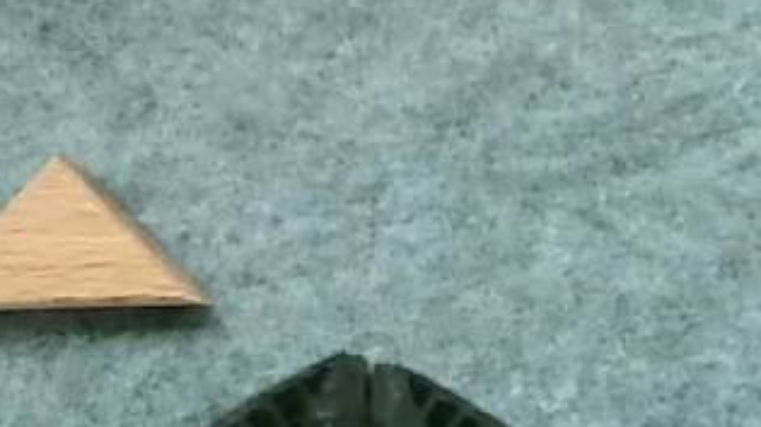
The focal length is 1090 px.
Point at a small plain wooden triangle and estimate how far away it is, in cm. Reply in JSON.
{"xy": [61, 247], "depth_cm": 17.4}
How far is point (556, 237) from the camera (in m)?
0.174
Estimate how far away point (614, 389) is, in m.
0.169
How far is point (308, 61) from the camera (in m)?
0.184
